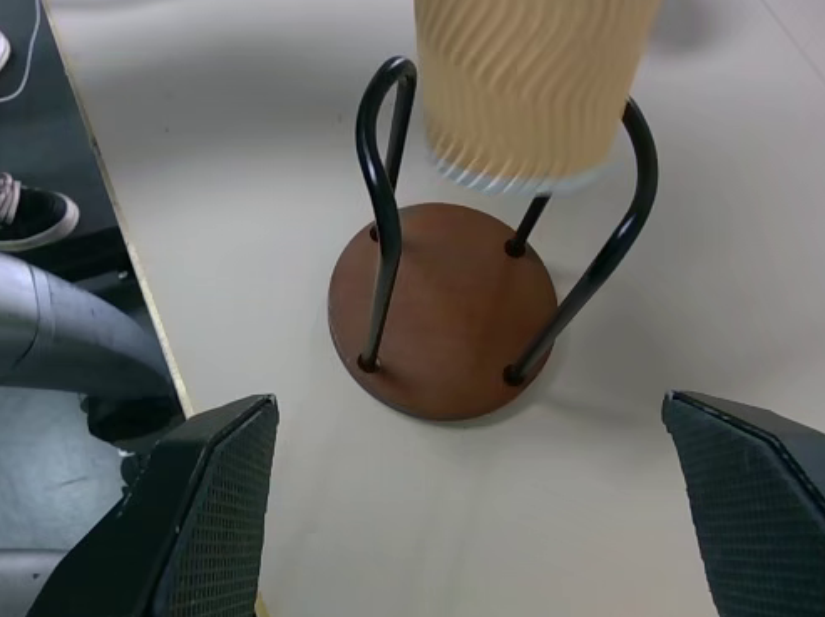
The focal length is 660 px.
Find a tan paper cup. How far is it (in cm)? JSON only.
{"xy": [531, 32], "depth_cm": 14.9}
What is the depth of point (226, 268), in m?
0.31
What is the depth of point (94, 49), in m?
0.34
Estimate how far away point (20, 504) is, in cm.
94.1
